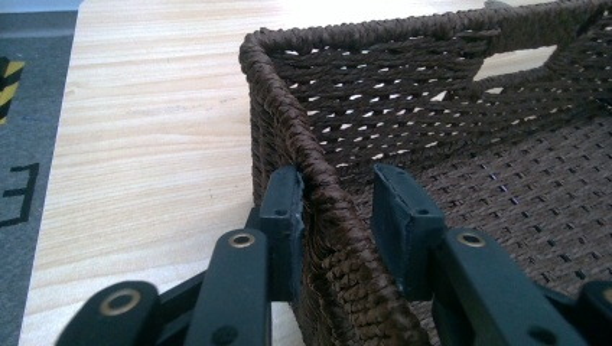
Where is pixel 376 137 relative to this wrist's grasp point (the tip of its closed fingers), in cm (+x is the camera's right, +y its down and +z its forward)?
(3.7, -3.0, 9.8)

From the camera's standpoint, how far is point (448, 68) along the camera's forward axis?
19.6 cm

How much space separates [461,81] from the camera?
0.677 ft

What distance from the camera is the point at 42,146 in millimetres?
955

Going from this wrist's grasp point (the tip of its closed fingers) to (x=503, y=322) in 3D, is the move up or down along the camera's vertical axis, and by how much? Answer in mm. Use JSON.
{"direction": "down", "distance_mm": 17}

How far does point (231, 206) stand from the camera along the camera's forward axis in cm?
22.0

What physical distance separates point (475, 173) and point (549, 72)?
0.095m

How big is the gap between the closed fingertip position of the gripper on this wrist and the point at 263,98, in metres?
0.050

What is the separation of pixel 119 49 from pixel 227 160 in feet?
0.597

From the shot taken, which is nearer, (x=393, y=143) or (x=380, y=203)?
(x=380, y=203)

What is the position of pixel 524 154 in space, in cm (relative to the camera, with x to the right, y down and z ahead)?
(18.4, -1.5, 25.9)

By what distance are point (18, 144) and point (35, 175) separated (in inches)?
5.72

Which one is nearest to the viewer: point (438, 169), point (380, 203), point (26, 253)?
point (380, 203)

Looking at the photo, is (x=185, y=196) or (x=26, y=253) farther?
(x=26, y=253)

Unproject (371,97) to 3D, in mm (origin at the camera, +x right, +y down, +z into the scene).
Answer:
(40, -45, 189)

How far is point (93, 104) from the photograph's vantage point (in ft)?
0.864

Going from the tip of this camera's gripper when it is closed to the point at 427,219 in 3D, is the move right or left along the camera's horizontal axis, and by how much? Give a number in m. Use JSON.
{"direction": "right", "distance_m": 0.019}

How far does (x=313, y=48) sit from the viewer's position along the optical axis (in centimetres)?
15.8

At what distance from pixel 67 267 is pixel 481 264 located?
8.62 inches

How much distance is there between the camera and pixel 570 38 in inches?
8.65

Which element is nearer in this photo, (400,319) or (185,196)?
(400,319)

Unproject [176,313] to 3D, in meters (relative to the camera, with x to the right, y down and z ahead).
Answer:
(-0.027, 0.029, 0.065)

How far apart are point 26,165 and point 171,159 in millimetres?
983

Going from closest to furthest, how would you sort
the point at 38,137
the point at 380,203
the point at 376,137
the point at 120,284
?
the point at 120,284 → the point at 380,203 → the point at 376,137 → the point at 38,137

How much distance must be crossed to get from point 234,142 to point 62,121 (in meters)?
0.138

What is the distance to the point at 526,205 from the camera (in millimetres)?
229

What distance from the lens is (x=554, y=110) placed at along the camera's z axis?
274 mm
